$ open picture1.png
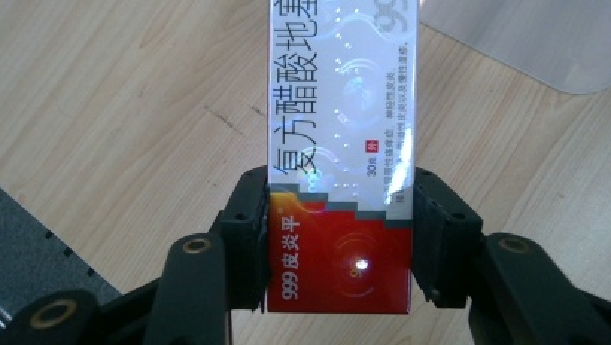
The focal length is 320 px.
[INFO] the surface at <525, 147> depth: 20.9 cm
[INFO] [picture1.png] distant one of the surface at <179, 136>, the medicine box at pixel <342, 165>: The surface at <179, 136>
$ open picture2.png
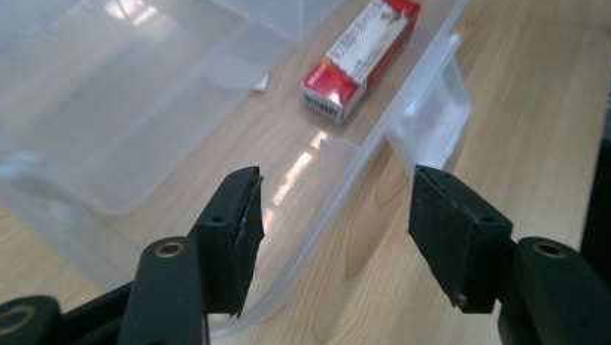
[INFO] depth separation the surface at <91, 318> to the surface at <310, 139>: 19.1 cm
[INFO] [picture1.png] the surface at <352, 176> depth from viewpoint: 8.6 cm
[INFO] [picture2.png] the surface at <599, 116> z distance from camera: 27.0 cm
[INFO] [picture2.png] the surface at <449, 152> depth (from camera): 19.0 cm
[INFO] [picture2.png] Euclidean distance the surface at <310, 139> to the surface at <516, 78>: 19.7 cm
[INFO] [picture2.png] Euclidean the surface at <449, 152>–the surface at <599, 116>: 18.3 cm
